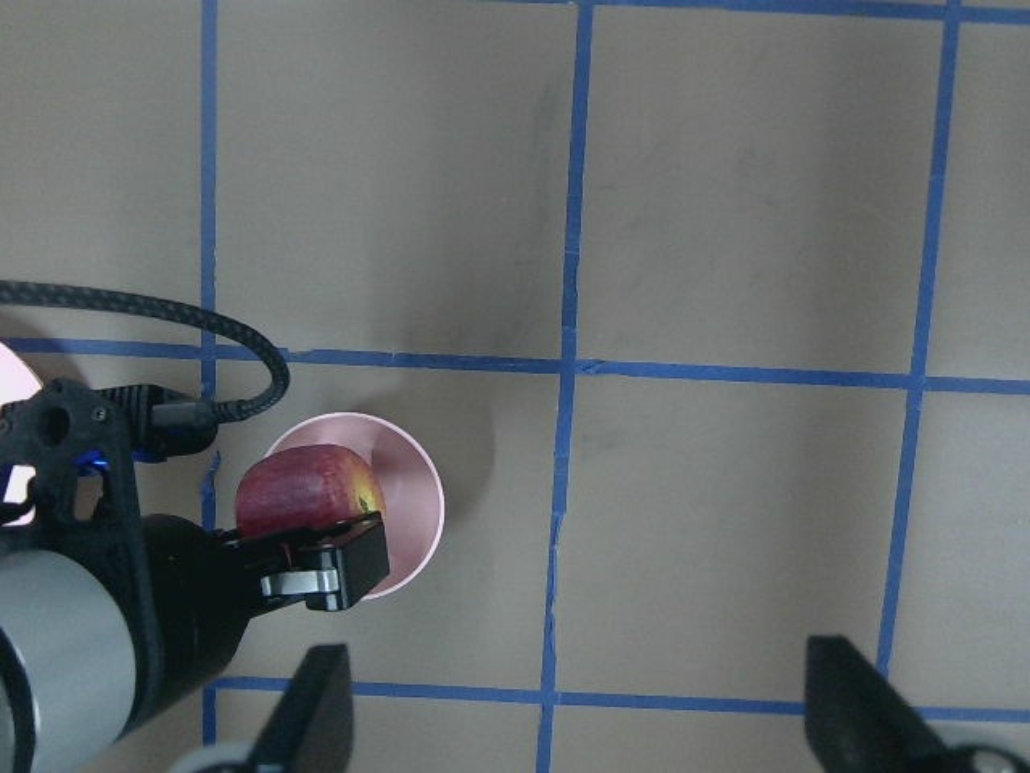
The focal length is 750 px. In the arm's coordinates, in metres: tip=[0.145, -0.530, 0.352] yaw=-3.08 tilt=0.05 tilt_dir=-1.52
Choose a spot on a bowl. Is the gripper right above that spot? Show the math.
Bowl: at (411, 501)
Spot straight below the gripper: (540, 443)
Error right in the image ≈ -0.089 m
Error up in the image ≈ -0.038 m
Image right, in the arm's axes = (cos(yaw), sin(yaw)) = (cos(-3.08), sin(-3.08)) = (-0.998, -0.062)
Image up, in the arm's axes = (-sin(yaw), cos(yaw)) = (0.062, -0.998)
Move = error right × image right + error up × image up = -0.089 × (-0.998, -0.062) + (-0.038) × (0.062, -0.998) = (0.086, 0.043) m
Target = tip + move = (0.145, -0.530) + (0.086, 0.043) = (0.231, -0.487) m
Length of the move = √(0.086² + 0.043²) = 0.096 m
Lined up (within 0.02 m)? 0.096 ≥ 0.02, so no
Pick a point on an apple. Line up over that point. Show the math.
Apple: at (308, 485)
Spot straight below the gripper: (540, 443)
Error right in the image ≈ -0.114 m
Error up in the image ≈ 0.003 m
Image right, in the arm's axes = (cos(yaw), sin(yaw)) = (cos(-3.08), sin(-3.08)) = (-0.998, -0.062)
Image up, in the arm's axes = (-sin(yaw), cos(yaw)) = (0.062, -0.998)
Move = error right × image right + error up × image up = -0.114 × (-0.998, -0.062) + 0.003 × (0.062, -0.998) = (0.114, 0.004) m
Target = tip + move = (0.145, -0.530) + (0.114, 0.004) = (0.259, -0.526) m
Length of the move = √(0.114² + 0.004²) = 0.114 m
Lined up to begin with (within 0.02 m)? 0.114 ≥ 0.02, so no
